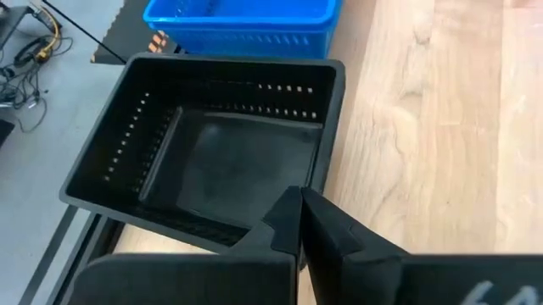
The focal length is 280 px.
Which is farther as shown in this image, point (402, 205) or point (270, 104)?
point (270, 104)

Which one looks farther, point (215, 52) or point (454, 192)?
point (215, 52)

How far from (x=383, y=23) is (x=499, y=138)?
4.89 inches

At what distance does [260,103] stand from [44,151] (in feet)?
6.440

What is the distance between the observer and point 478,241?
0.501 feet

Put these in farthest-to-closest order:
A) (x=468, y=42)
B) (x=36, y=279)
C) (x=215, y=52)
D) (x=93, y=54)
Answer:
(x=93, y=54) → (x=36, y=279) → (x=215, y=52) → (x=468, y=42)

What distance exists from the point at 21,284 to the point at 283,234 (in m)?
1.841

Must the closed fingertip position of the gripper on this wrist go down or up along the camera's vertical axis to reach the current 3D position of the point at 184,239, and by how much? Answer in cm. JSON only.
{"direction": "down", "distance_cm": 2.5}

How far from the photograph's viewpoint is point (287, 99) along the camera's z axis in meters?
0.191

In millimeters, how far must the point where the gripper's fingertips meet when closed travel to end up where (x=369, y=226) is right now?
84

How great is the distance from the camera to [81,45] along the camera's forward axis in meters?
1.933

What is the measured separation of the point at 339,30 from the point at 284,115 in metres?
0.095

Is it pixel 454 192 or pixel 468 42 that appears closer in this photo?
pixel 454 192

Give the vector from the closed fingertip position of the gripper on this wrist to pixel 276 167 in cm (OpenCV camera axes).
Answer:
(-0.8, -1.0, 8.9)

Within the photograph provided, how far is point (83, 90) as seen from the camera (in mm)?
1735

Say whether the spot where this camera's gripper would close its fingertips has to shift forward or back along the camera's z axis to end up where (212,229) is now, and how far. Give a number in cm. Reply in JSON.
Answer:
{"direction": "forward", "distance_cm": 5.7}

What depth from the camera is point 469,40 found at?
0.199 metres

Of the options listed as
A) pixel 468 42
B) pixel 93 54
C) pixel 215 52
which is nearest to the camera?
pixel 468 42

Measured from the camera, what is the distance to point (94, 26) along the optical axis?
195.1cm

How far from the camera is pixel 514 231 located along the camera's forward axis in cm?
15.0

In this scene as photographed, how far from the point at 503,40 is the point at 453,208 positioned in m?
0.129

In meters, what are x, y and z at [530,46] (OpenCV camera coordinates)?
(0.174, -0.074, 0.185)

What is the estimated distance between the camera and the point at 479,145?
6.73 inches

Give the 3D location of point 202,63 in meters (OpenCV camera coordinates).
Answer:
(-0.048, -0.062, 0.186)

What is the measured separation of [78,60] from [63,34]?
0.405 m

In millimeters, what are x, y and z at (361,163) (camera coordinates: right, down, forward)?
(60, 6, 188)

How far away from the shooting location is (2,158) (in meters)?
1.705
